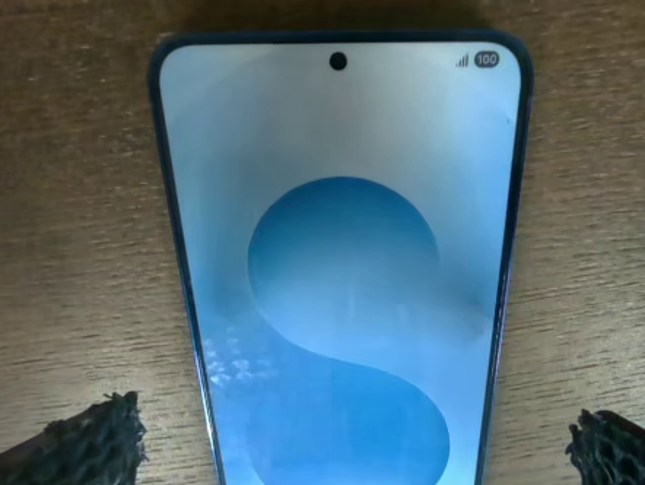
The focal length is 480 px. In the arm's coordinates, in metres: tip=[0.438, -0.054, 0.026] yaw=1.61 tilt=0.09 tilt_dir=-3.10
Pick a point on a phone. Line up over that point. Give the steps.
Phone: pixel (342, 136)
Where the gripper would land: (363, 359)
Offset right in the picture ≈ -0.005 m
Offset up in the picture ≈ 0.055 m
Picture right, in the arm's axes = (cos(yaw), sin(yaw)) = (cos(1.61), sin(1.61)) = (-0.039, 0.999)
Picture up, in the arm's axes = (-sin(yaw), cos(yaw)) = (-0.999, -0.039)
Move = offset right × picture right + offset up × picture up = -0.005 × (-0.039, 0.999) + 0.055 × (-0.999, -0.039) = (-0.055, -0.007) m
New position = tip + move = (0.438, -0.054) + (-0.055, -0.007) = (0.383, -0.061) m
Distance to move = √((-0.055)² + (-0.007)²) = 0.055 m
Lined up before moving (within 0.02 m)? 0.055 ≥ 0.02, so no
